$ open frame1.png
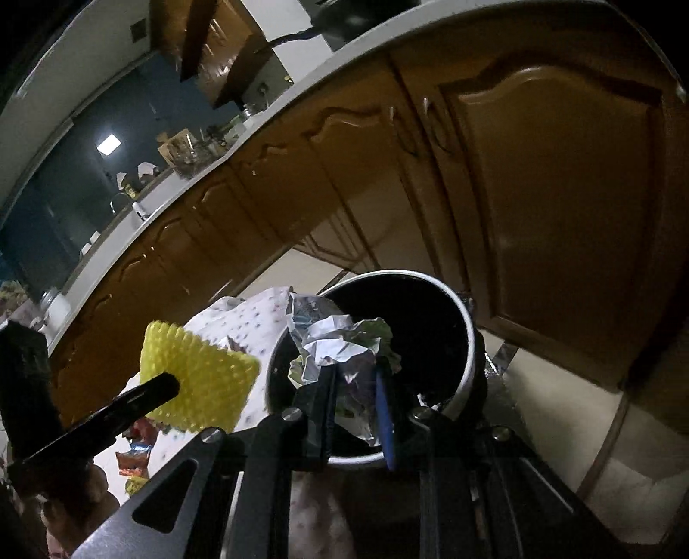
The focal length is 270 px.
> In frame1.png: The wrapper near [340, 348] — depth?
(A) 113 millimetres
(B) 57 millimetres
(A)
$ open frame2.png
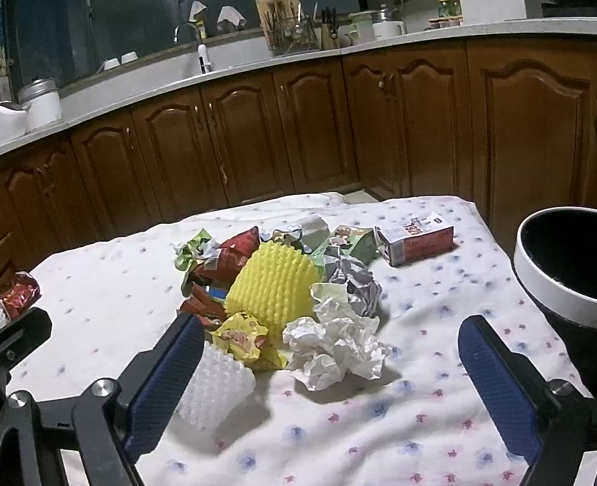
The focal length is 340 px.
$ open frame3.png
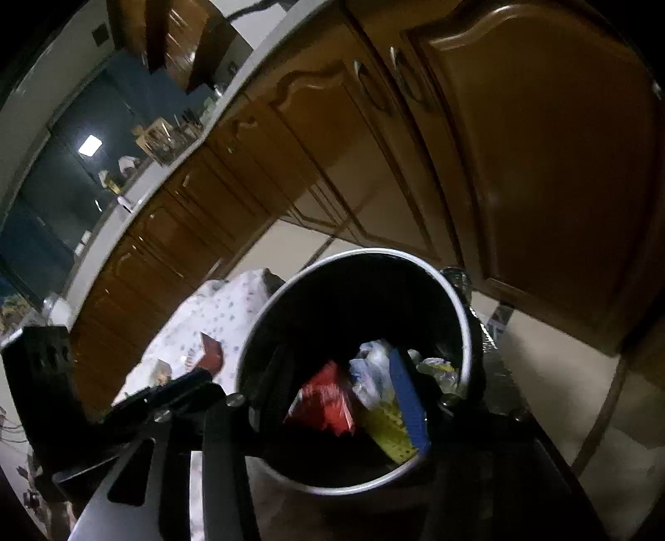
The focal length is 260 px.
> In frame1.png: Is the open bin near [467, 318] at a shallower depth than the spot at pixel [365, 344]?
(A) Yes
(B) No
(B)
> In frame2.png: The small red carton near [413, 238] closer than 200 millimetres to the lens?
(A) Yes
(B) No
(B)
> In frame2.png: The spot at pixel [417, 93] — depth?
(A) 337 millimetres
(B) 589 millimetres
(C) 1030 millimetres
(C)
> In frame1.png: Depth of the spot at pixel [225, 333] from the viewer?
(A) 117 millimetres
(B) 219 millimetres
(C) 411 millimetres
(C)
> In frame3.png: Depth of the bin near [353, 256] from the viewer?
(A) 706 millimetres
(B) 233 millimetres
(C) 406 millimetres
(B)
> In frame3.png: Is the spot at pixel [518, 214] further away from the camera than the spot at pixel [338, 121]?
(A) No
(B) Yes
(A)
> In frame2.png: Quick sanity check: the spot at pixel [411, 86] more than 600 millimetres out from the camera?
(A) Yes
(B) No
(A)
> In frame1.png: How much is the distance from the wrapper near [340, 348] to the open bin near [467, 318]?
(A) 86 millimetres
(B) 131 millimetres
(B)
